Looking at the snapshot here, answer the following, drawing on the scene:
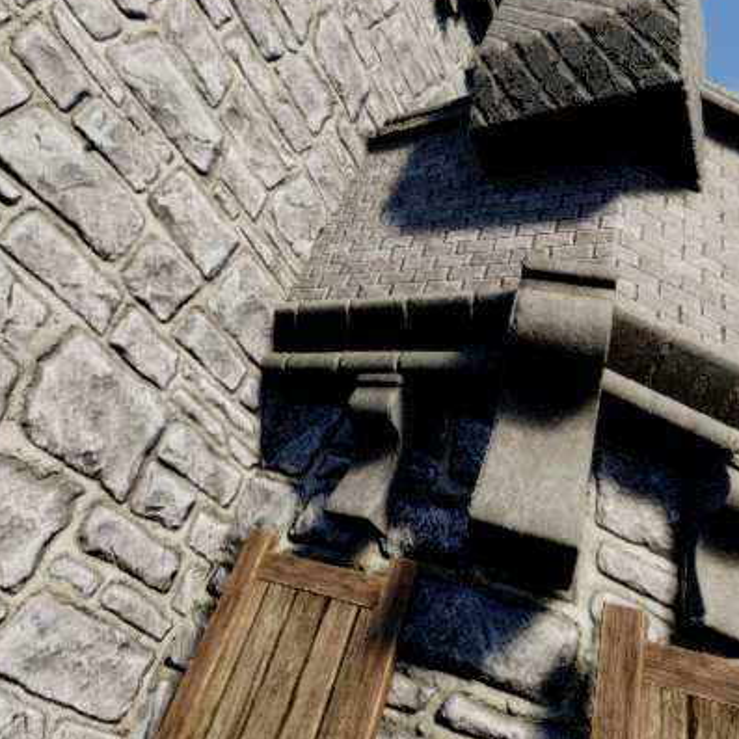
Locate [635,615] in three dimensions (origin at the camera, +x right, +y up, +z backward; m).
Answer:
(1.10, -0.99, -2.60)

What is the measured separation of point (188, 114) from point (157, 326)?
1.38m

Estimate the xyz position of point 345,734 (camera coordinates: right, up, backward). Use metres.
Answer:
(-0.11, -1.60, -2.87)

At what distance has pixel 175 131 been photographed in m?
3.57

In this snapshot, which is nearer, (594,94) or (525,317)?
(525,317)

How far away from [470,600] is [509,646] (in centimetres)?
25

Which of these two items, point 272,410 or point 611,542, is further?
point 272,410

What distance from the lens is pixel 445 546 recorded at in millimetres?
3250

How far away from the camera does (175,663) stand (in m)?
3.61

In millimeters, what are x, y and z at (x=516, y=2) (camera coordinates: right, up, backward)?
(1155, 2884, -4358)

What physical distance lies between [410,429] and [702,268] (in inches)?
78.3

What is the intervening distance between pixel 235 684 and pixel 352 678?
0.70m

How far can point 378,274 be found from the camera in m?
4.15

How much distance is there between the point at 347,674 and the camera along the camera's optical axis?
3079 mm

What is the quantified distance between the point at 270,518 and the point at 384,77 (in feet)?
13.9

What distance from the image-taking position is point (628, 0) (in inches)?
141

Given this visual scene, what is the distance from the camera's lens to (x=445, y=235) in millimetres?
4094

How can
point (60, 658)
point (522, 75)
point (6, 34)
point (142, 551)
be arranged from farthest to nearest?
point (522, 75), point (142, 551), point (60, 658), point (6, 34)

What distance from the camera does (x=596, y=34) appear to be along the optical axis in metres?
3.62

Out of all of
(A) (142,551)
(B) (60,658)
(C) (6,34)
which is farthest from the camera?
(A) (142,551)

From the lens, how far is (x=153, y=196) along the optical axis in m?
3.45

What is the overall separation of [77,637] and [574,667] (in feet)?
7.95

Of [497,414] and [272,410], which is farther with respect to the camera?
[272,410]
